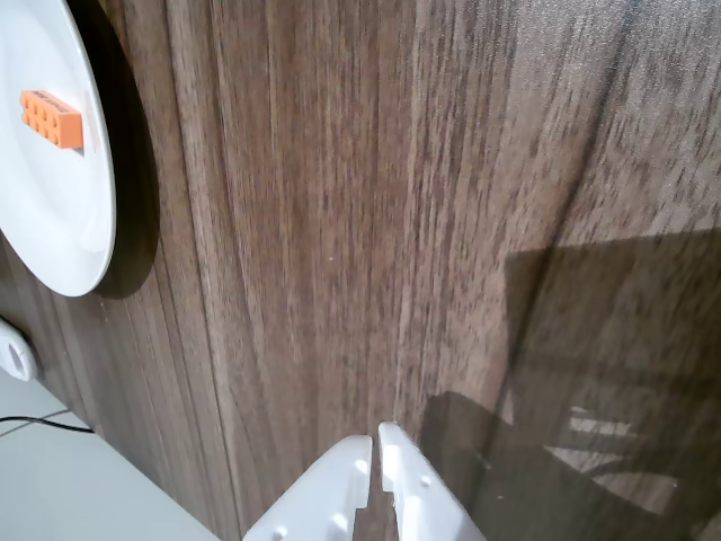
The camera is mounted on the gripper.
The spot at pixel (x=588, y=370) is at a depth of 4.1 in.
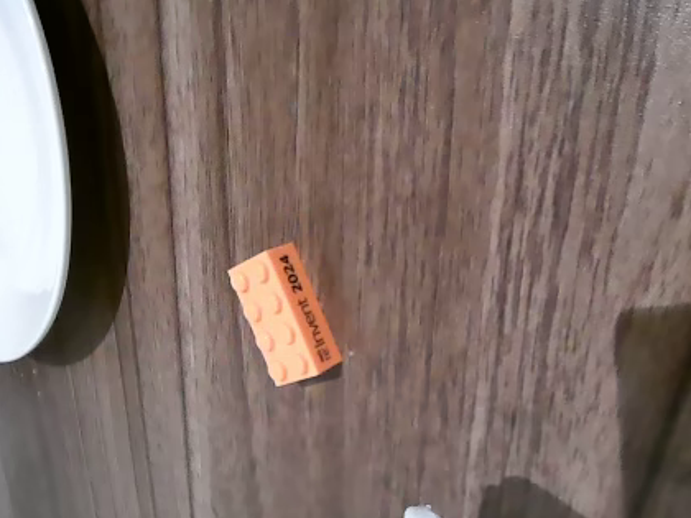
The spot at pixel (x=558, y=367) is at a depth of 4.7 in.
